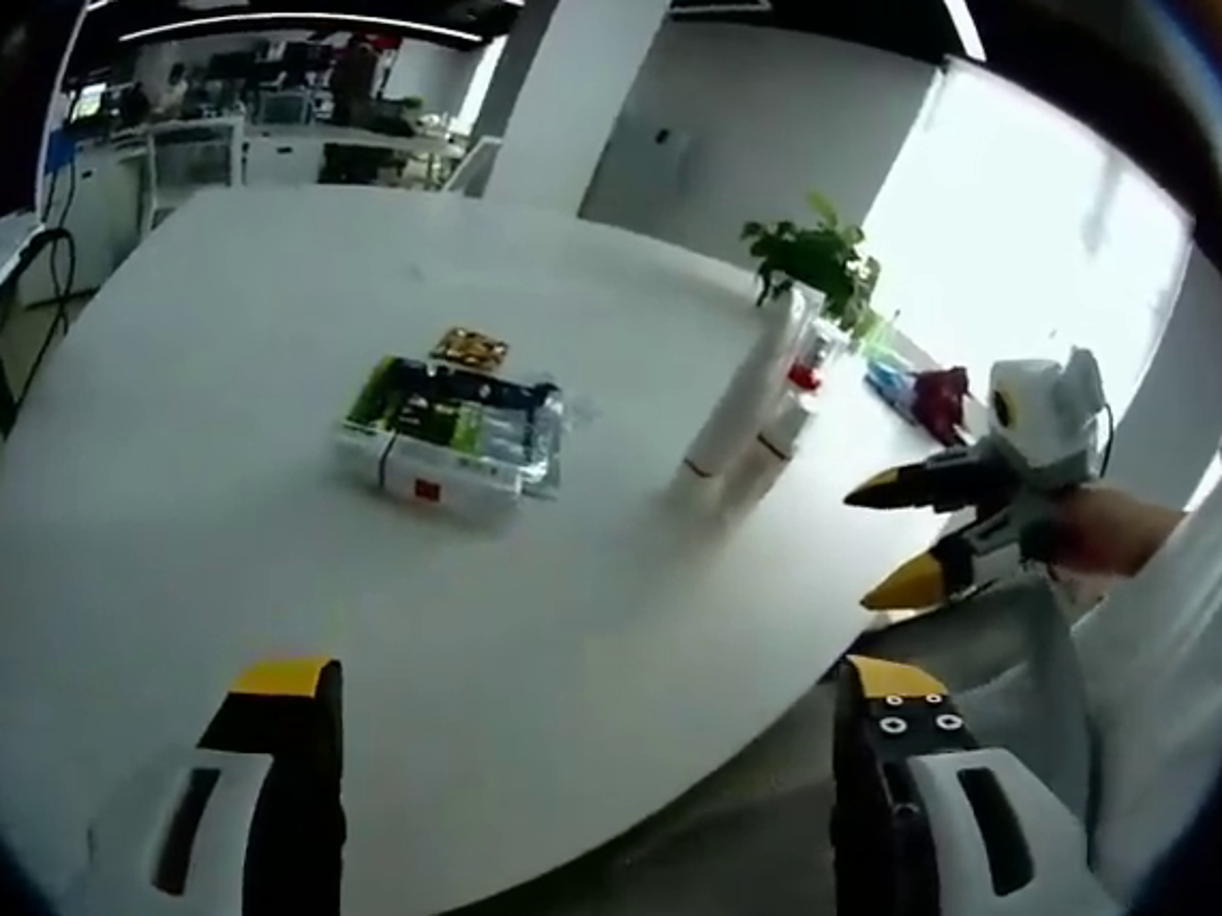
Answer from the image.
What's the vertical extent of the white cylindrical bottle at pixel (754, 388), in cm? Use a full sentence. As it sits, the white cylindrical bottle at pixel (754, 388) is 17.4 cm tall.
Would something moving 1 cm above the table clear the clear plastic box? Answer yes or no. No
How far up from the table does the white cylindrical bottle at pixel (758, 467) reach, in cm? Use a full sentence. As it sits, the white cylindrical bottle at pixel (758, 467) is 11.9 cm tall.
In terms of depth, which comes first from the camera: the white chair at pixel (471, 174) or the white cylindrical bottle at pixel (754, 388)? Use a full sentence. Of the two, the white chair at pixel (471, 174) and the white cylindrical bottle at pixel (754, 388), the one nearest the camera is the white cylindrical bottle.
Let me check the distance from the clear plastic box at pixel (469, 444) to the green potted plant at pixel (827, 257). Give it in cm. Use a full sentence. A straight line from the clear plastic box at pixel (469, 444) to the green potted plant at pixel (827, 257) would be 96.7 cm long.
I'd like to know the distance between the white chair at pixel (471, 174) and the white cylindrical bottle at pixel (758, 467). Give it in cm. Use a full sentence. The Euclidean distance from the white chair at pixel (471, 174) to the white cylindrical bottle at pixel (758, 467) measures 197.4 cm.
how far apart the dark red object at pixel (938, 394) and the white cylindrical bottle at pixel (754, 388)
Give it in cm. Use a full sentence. Measured point to point, the dark red object at pixel (938, 394) and the white cylindrical bottle at pixel (754, 388) are 106.4 cm apart.
